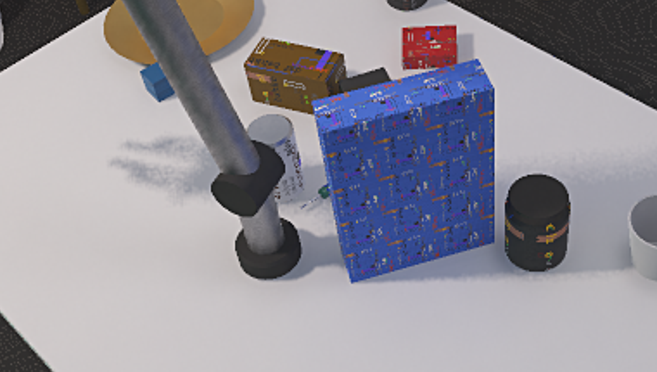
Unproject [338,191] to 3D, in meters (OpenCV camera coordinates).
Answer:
(0.012, 0.006, 1.117)

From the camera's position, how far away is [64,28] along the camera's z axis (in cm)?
277.1

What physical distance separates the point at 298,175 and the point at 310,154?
87mm

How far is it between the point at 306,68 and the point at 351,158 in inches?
14.90

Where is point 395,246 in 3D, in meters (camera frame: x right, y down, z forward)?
(0.087, 0.078, 1.222)

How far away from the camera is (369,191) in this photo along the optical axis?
1130 mm

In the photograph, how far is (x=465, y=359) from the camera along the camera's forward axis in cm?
116.3

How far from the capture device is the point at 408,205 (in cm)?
116.7

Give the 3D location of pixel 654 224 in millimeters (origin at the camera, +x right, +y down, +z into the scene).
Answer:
(425, 50, 1211)

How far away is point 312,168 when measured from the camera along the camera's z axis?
1.401 m

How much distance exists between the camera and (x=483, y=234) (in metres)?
1.249

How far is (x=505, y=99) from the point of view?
1.443 metres

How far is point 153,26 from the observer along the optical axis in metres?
1.007

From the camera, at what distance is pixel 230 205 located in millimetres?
1181
